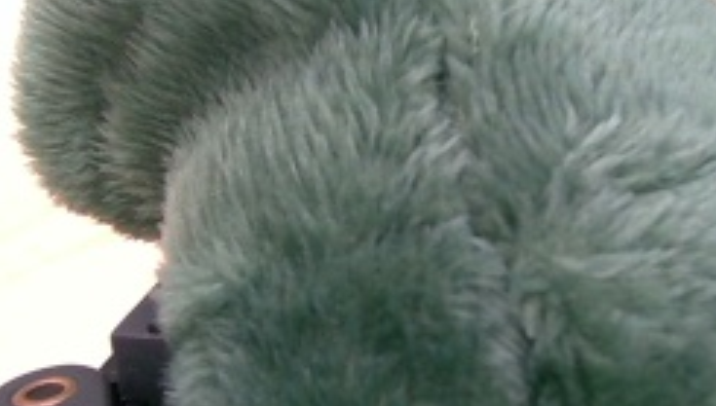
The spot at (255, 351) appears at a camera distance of 6.8 centimeters.
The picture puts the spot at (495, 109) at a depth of 6.4 centimeters.
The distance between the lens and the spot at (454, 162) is 6.4 centimeters.
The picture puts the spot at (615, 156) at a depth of 6.0 centimeters.
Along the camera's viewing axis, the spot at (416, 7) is 6.8 centimeters out.
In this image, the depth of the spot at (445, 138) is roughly 6.4 centimeters.
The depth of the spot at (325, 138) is 6.8 centimeters.
